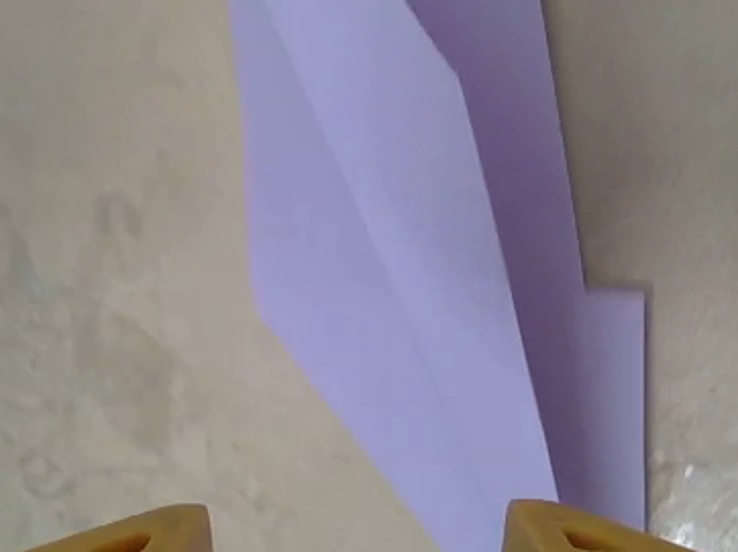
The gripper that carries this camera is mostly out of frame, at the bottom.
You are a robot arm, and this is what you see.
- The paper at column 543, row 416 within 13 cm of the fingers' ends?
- Yes.
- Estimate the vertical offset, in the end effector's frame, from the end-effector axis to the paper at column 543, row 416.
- Down by 2.8 cm.
